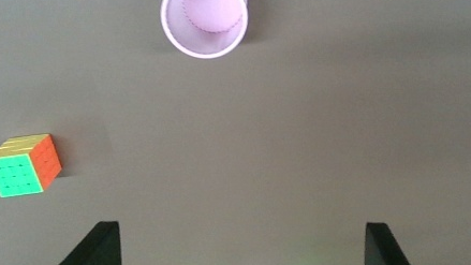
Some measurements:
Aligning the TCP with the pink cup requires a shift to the left.
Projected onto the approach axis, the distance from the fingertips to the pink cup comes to 368 millimeters.
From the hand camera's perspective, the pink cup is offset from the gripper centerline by 140 millimeters up.
